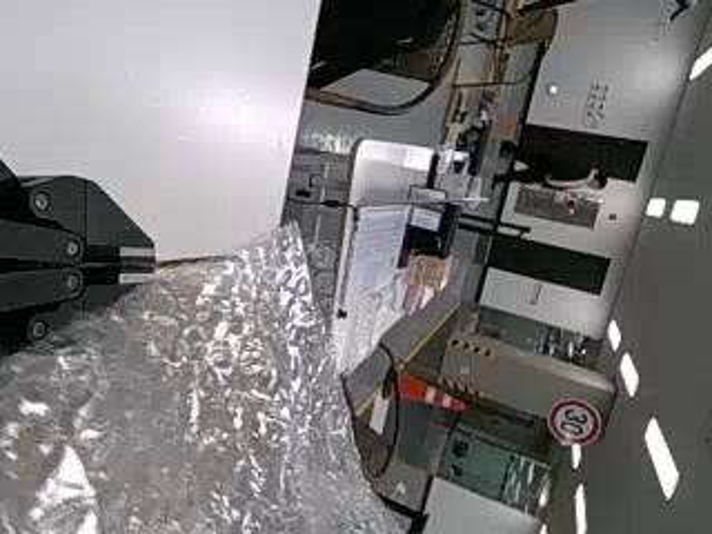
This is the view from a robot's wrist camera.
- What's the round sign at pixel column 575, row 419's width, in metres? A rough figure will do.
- The round sign at pixel column 575, row 419: about 0.46 m.
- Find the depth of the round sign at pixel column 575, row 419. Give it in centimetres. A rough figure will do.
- 447 cm from the camera.
